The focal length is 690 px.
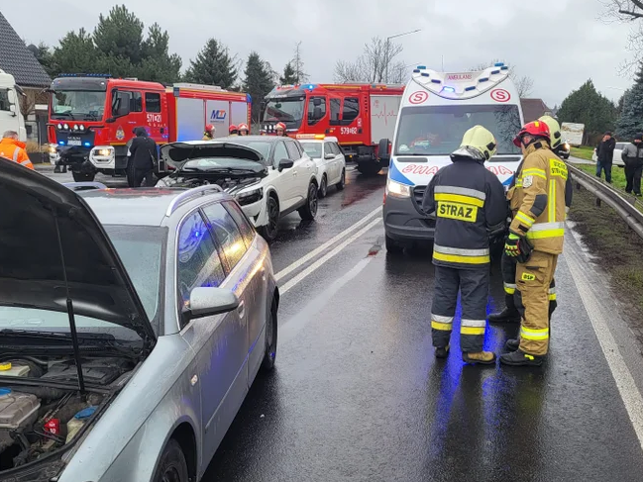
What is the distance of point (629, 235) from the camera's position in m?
12.4

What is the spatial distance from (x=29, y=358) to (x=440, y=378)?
3.18m

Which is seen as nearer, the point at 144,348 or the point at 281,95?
the point at 144,348

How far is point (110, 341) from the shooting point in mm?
3103

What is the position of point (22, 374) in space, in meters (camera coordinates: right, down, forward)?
(-1.33, 0.59, 3.04)

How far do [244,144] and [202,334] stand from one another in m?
8.86

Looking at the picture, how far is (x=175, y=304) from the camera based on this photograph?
3286mm

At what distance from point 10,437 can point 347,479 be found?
1821mm

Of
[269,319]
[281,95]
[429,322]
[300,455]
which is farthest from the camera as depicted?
[281,95]

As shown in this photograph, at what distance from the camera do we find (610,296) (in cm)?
799

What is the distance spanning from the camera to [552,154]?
5.58 m

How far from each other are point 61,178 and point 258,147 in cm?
1178

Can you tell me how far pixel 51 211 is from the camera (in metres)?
2.65

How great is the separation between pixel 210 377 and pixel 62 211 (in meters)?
1.17

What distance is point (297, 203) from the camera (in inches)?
509

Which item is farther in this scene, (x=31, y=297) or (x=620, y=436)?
(x=620, y=436)

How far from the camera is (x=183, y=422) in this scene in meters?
2.92

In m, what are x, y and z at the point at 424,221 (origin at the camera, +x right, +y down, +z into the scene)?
(1.38, -0.26, 9.23)

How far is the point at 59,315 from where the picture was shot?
3249 mm

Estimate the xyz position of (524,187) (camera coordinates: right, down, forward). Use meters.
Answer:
(1.60, -0.42, 5.47)

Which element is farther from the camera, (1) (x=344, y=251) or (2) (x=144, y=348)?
(1) (x=344, y=251)

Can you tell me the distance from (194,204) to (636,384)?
11.8ft

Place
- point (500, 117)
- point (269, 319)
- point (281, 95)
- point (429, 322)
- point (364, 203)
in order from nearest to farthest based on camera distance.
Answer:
point (269, 319)
point (429, 322)
point (500, 117)
point (364, 203)
point (281, 95)
